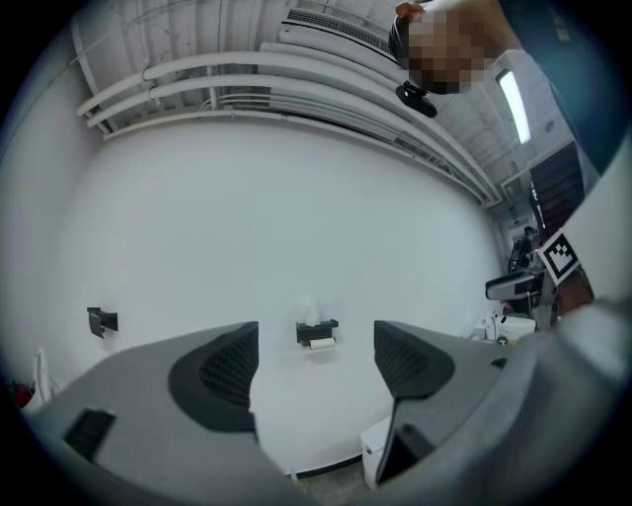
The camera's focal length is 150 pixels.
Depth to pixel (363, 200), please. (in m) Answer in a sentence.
Pixel (363, 200) lies at roughly 0.923 m from the camera.
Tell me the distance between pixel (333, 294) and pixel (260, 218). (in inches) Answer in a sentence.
distance from pixel (333, 294) to pixel (260, 218) is roughly 20.1 in
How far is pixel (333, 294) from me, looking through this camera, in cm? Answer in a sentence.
Measured from the camera, pixel (333, 294) is 69.7 cm away.
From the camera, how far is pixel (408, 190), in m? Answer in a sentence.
The estimated depth of pixel (408, 190) from the camera is 1.133 m.
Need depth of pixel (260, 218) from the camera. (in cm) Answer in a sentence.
Pixel (260, 218) is at a depth of 69.0 cm.
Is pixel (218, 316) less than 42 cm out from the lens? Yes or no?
No
